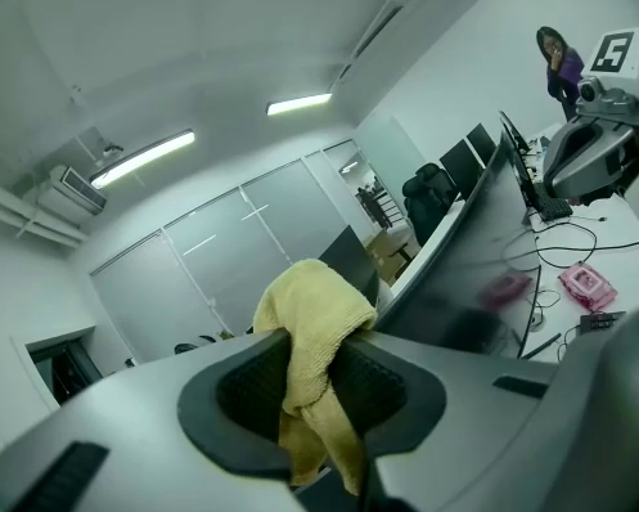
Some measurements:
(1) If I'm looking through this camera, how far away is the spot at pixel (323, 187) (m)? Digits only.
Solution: 3.14
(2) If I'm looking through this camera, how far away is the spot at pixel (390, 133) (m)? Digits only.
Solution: 3.21
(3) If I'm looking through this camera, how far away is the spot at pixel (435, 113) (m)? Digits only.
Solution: 2.52
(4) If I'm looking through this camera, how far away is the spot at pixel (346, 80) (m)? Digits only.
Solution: 3.10
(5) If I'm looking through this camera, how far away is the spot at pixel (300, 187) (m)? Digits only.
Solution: 2.95
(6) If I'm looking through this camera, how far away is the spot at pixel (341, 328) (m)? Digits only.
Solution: 0.09
